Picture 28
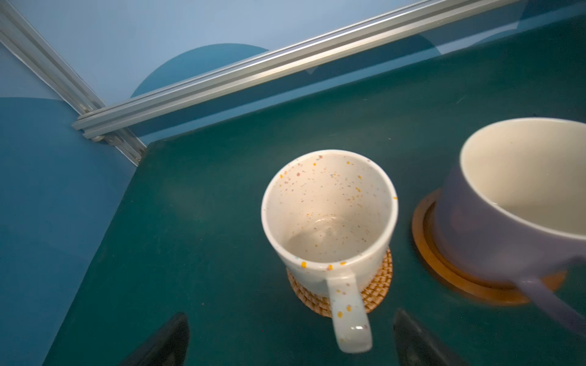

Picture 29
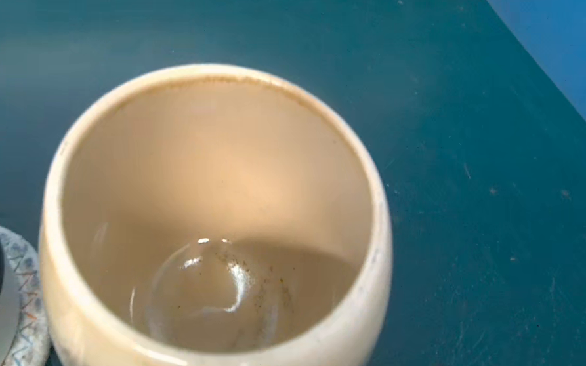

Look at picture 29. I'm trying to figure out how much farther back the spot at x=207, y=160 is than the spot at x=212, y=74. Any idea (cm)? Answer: 2.2 cm
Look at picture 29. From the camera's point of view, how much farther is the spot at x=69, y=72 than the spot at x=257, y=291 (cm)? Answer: 7.1 cm
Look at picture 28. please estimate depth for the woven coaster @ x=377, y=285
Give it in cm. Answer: 18.4 cm
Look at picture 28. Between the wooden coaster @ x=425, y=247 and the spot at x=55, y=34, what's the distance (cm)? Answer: 56.6 cm
